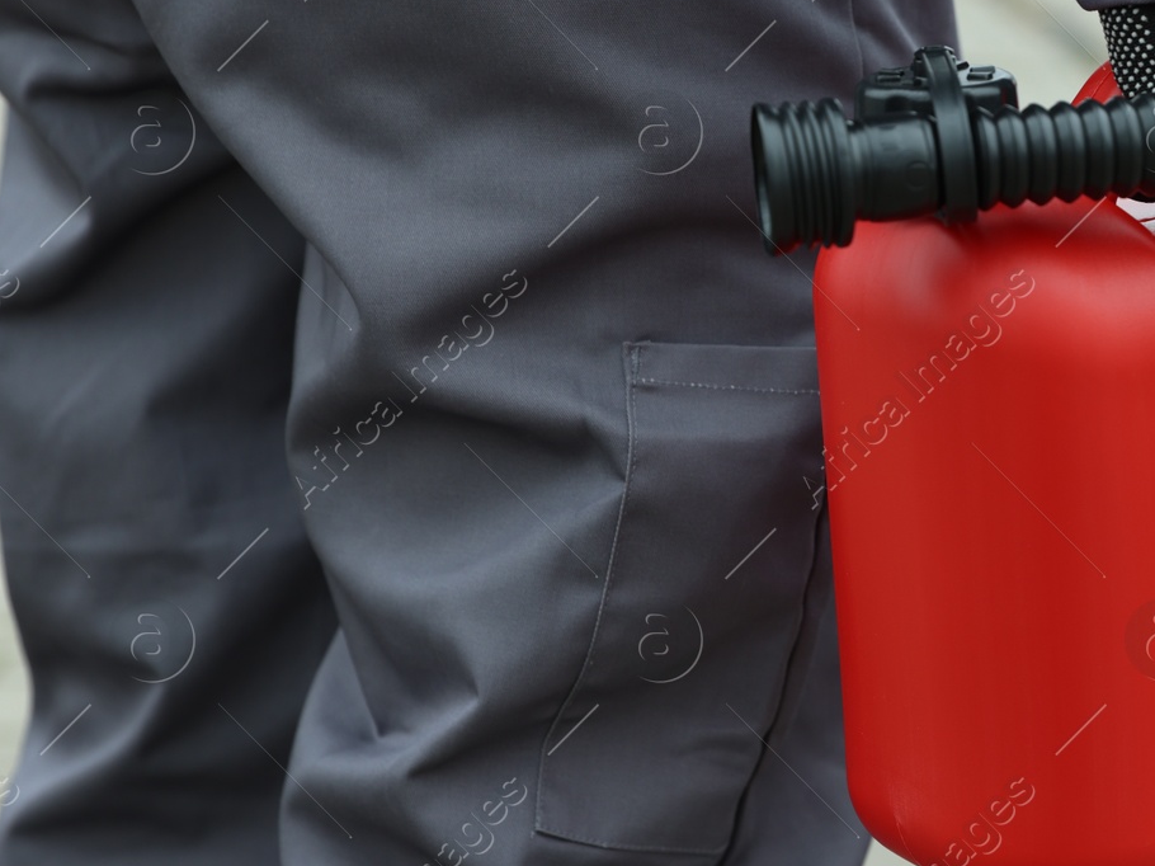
In the real scene, the ribbed nozzle hose seen at (1099, 139) and the trouser pocket seen at (691, 599) are separated by two hundred thirty-six millimetres, point to point.
From where the picture was taken, the trouser pocket seen at (691, 599) is about one thousand fifty-one millimetres away.
The segment joining the surface at (1059, 738) and the surface at (645, 599) has a length of one hundred sixty-two millimetres.
